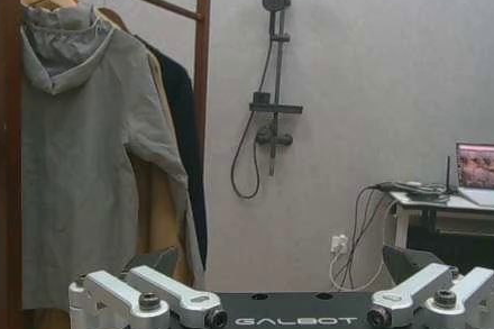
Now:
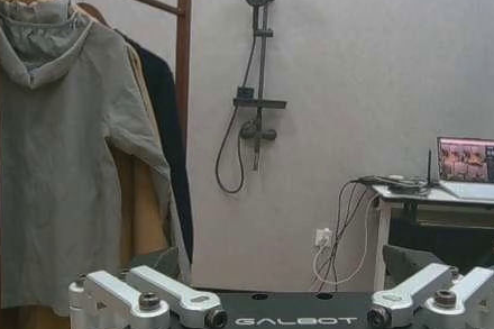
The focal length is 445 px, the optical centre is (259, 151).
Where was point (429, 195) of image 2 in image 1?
[448, 203]
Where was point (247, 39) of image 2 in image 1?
[264, 44]
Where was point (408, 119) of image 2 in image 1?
[425, 125]
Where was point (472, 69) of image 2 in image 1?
[491, 74]
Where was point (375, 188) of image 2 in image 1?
[393, 194]
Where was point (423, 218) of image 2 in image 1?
[442, 225]
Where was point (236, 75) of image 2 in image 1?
[252, 80]
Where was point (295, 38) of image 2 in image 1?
[312, 43]
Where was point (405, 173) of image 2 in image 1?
[423, 179]
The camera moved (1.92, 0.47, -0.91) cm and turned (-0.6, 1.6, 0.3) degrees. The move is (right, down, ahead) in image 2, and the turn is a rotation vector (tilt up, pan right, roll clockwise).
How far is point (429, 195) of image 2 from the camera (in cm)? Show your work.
Match in image 1: (448, 203)
Lens distortion: small
Corrected for the turn = (448, 203) rotated by (0.6, -1.6, -0.3) degrees = (434, 197)
Shift in x = 434 - 429 = 5 px, too small to triangulate
Depth by eye ≈ 192.7 cm
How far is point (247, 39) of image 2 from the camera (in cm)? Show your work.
Match in image 1: (264, 44)
Lens distortion: small
Corrected for the turn = (264, 44) rotated by (0.6, -1.6, -0.3) degrees = (251, 39)
Shift in x = 251 - 247 = 4 px, too small to triangulate
Depth by eye ≈ 236.4 cm
